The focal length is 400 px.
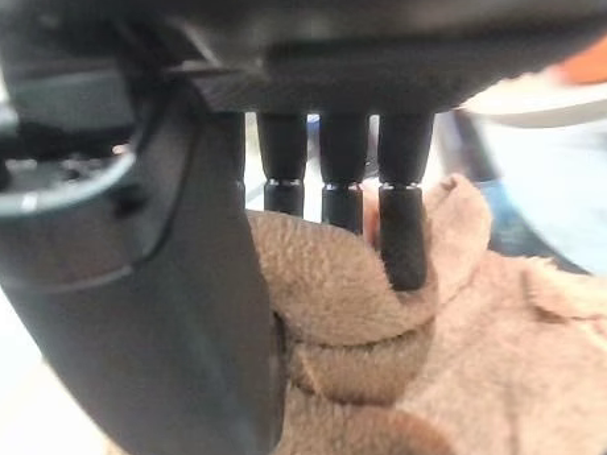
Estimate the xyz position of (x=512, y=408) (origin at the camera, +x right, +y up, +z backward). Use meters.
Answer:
(0.055, -0.047, -0.106)

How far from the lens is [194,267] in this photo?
0.206 ft

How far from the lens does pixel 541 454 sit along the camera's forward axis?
0.104 m

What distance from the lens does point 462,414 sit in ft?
0.334

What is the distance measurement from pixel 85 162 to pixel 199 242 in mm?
19

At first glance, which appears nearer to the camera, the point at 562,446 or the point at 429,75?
the point at 429,75

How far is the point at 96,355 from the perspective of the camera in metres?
0.064

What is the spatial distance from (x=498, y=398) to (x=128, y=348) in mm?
92

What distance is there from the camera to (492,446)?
10.2cm

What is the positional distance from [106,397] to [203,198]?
0.125 feet

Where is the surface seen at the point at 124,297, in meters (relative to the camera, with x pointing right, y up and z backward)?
(-0.026, -0.010, -0.059)

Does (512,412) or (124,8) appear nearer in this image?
(124,8)

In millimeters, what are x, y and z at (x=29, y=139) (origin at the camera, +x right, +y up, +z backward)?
(-39, 13, -57)

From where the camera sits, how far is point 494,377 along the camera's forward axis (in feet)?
0.353

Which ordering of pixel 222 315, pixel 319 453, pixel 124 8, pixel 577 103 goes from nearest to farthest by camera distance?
pixel 124 8
pixel 222 315
pixel 319 453
pixel 577 103

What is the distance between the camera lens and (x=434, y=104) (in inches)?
3.20

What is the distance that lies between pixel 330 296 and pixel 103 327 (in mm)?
41

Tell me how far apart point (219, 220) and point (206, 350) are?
2.2cm

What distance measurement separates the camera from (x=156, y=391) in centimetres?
6.8

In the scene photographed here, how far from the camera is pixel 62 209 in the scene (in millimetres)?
51

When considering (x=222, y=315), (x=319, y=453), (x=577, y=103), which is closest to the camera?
(x=222, y=315)

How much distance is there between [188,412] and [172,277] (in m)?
0.026

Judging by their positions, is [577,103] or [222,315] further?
[577,103]
